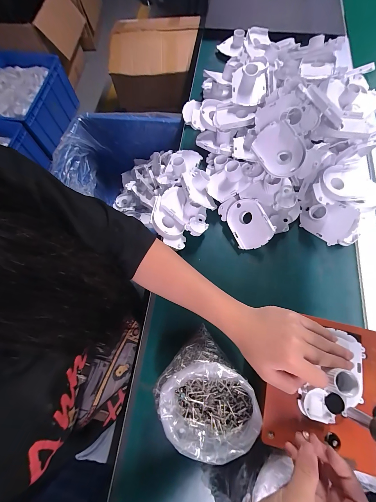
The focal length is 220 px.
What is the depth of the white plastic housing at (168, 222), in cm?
39.9
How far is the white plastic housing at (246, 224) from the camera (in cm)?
40.1
